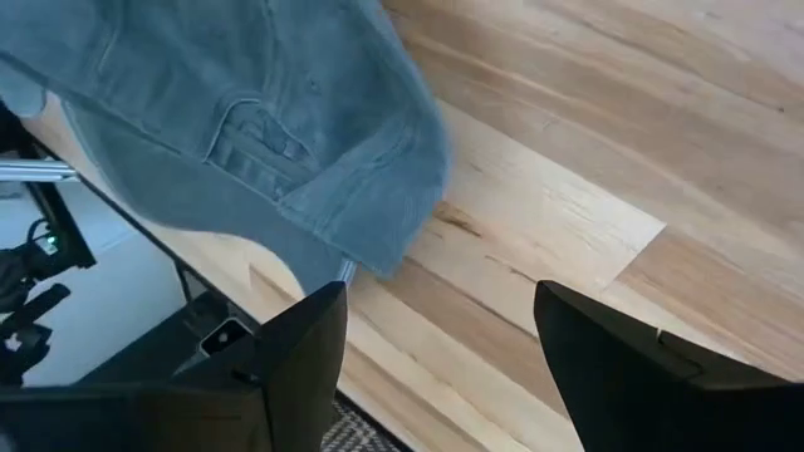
**Question:** Report the horizontal and vertical correction that brings the gripper in line with the grey hat seen at column 253, row 113. Give it in inches. Answer in a sentence.
**Answer:** The gripper is lined up with the grey hat seen at column 253, row 113 once it moves 3.8 inches to the left and 1.4 inches up.

**Question:** How far does the TCP still need to travel forward to reach the level of the grey hat seen at column 253, row 113? Give it in inches. Answer in a sentence.
**Answer:** In the gripper's forward direction, the gap from the tips to the grey hat seen at column 253, row 113 measures 5.2 inches.

